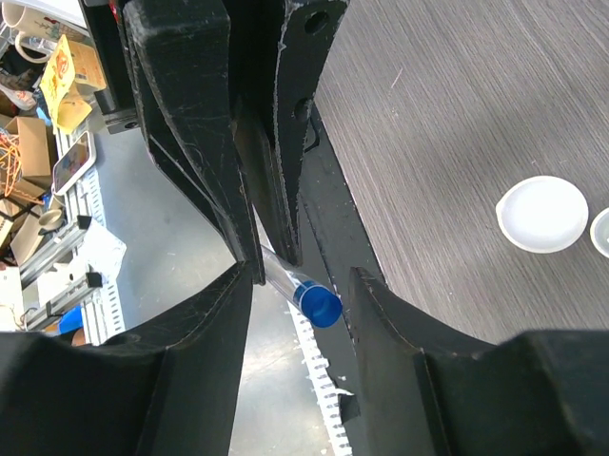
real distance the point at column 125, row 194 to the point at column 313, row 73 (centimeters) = 64
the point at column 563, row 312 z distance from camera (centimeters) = 32
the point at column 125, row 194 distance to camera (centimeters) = 67
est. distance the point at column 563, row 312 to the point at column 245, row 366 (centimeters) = 36
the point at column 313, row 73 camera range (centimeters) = 12
